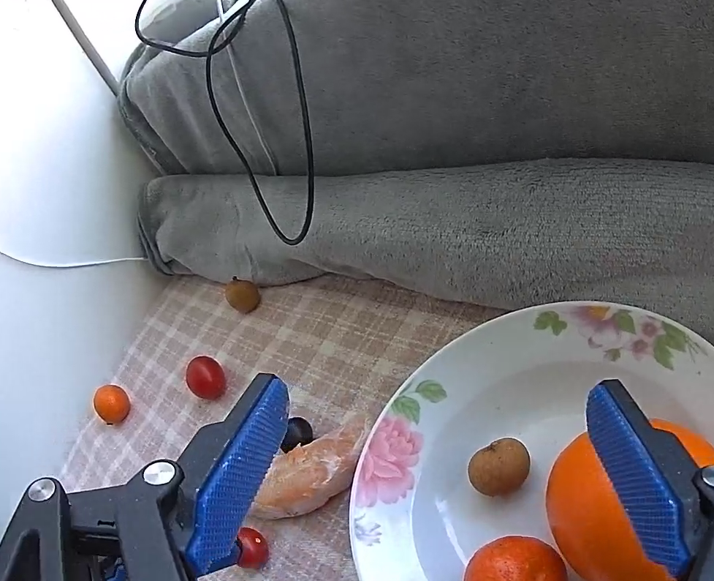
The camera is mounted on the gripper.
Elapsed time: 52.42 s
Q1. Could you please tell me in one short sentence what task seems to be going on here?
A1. A gripper seems to be picking up fruit and placing it on a plate.

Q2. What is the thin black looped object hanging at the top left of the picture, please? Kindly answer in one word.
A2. Cable

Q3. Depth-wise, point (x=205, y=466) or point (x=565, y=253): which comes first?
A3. point (x=205, y=466)

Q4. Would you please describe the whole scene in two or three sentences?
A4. A gripper with blue pads reaches over a checked cloth, where small red, orange, brown and dark round items lie beside a pale orange, peeled-looking piece. To the right, a white plate with a floral rim holds a large orange fruit, a smaller orange fruit and a small brown round one. Grey plush fabric fills the background, with a black cable hanging in front of it.

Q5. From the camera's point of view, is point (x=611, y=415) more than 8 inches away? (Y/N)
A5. N

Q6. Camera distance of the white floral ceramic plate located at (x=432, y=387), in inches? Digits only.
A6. 8.3

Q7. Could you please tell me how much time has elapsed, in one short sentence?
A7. The elapsed time is 52.42 seconds.

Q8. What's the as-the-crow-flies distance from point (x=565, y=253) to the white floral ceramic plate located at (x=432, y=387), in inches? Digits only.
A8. 3.5

